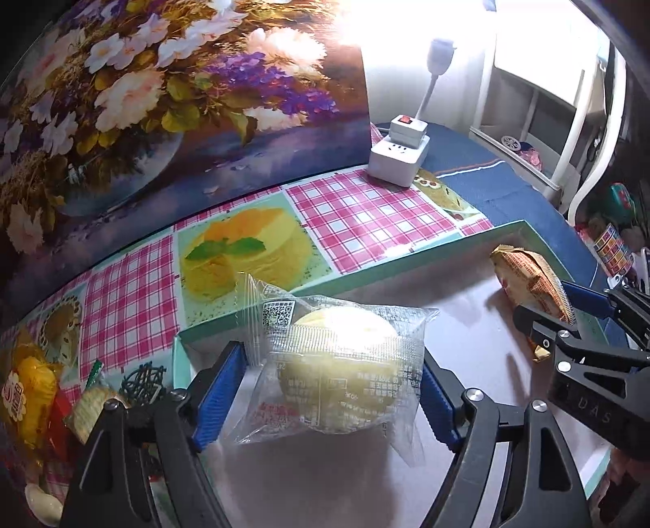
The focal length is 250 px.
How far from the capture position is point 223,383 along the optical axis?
83 millimetres

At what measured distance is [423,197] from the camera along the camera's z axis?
0.782 ft

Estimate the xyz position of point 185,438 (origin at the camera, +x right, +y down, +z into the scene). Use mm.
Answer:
(-39, 44, 51)

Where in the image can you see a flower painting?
(142,102)

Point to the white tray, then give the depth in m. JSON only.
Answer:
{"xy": [406, 260], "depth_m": 0.153}

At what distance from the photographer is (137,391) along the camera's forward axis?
0.424ft

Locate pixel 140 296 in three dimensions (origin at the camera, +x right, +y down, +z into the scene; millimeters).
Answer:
(-161, 15, 176)

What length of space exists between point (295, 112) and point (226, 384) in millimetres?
244

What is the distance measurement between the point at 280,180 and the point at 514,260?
0.232 metres

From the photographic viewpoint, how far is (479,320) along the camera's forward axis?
0.154 m

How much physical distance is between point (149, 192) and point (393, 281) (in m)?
0.240

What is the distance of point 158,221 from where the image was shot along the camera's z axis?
0.215 meters

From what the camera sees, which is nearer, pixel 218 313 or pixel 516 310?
pixel 516 310

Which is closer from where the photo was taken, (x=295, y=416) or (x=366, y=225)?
(x=295, y=416)

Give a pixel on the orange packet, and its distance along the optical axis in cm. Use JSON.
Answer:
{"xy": [524, 276], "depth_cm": 13.3}

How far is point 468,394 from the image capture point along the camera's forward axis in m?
0.068

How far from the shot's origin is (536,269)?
0.416 feet

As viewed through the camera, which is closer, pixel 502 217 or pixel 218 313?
pixel 218 313

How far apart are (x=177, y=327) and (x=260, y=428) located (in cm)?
10.8

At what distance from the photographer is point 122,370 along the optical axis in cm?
13.7

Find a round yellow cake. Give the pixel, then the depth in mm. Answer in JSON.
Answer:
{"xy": [337, 374], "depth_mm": 92}
